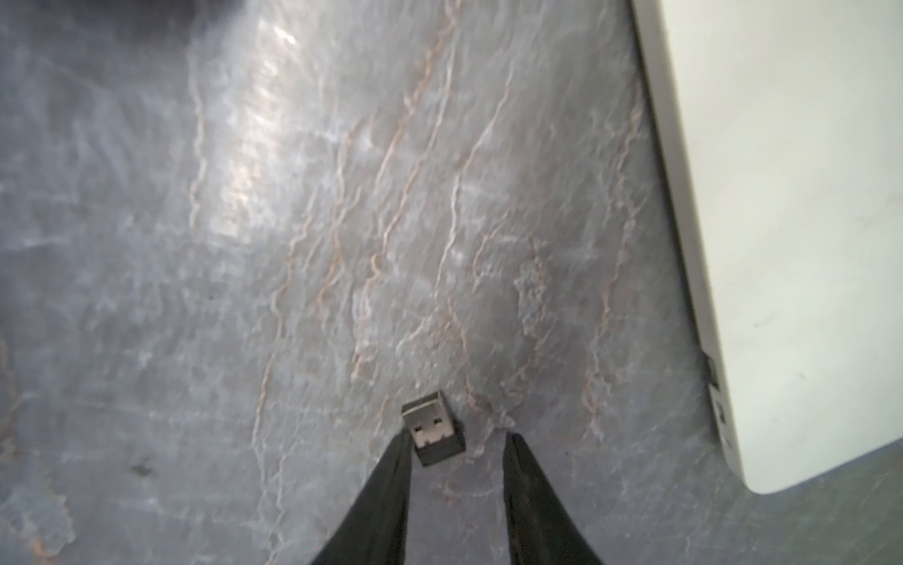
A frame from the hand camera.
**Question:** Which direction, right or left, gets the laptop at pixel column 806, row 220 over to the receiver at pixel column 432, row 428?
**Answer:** left

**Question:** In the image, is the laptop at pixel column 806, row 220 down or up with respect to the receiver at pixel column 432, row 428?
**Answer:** up

